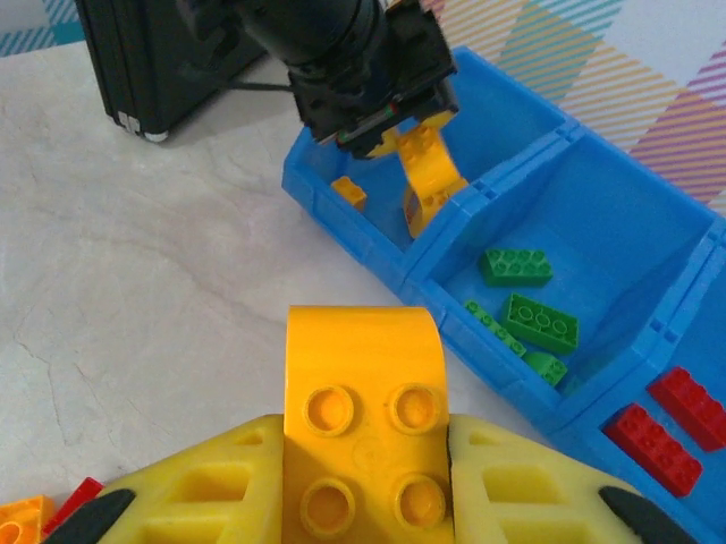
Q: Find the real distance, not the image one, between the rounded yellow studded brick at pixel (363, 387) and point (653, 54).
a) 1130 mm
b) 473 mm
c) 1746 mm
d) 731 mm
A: b) 473 mm
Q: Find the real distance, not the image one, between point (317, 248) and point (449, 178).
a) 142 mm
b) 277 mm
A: a) 142 mm
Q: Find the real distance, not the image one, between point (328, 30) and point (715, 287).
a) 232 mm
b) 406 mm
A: b) 406 mm
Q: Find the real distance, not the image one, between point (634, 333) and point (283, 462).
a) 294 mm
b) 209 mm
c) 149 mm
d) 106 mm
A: a) 294 mm
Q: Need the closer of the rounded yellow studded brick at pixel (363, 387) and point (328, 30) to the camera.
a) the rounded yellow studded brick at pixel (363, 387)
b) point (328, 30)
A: a) the rounded yellow studded brick at pixel (363, 387)
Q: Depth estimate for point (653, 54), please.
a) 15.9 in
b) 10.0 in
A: a) 15.9 in
